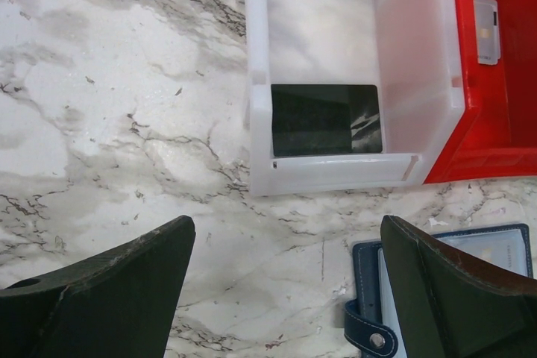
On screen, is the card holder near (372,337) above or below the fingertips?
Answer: In the camera image, the card holder near (372,337) is below the fingertips.
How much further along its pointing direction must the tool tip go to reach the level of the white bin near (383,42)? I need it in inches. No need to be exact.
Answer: Estimated 6 inches.
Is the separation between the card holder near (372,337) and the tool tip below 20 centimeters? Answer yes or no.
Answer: yes
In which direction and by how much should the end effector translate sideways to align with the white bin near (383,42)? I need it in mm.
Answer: I'd say 69 millimeters right.
